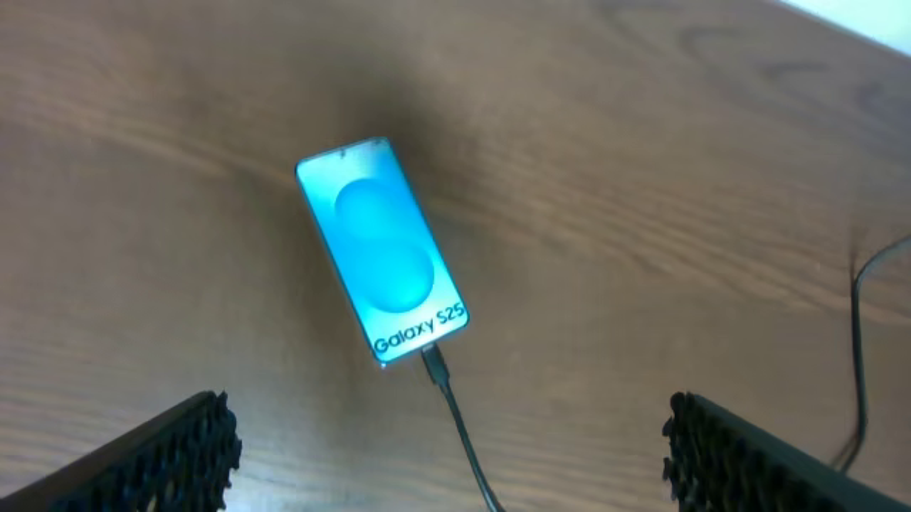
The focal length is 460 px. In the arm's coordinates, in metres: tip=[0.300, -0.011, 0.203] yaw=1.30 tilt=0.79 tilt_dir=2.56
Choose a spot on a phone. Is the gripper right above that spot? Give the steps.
Phone: at (387, 258)
Spot straight below the gripper: (356, 400)
Gap right in the picture: about 0.012 m
Gap up in the picture: about 0.091 m
Picture right, in the arm's axes = (cos(yaw), sin(yaw)) = (cos(1.30), sin(1.30)) = (0.267, 0.964)
Picture up, in the arm's axes = (-sin(yaw), cos(yaw)) = (-0.964, 0.267)
Move = gap right * picture right + gap up * picture up = 0.012 * (0.267, 0.964) + 0.091 * (-0.964, 0.267) = (-0.085, 0.036) m
Goal = tip + move = (0.300, -0.011) + (-0.085, 0.036) = (0.215, 0.025) m
Length of the move = sqrt((-0.085)^2 + 0.036^2) = 0.092 m
Lined up (within 0.02 m)? 0.092 >= 0.02, so no
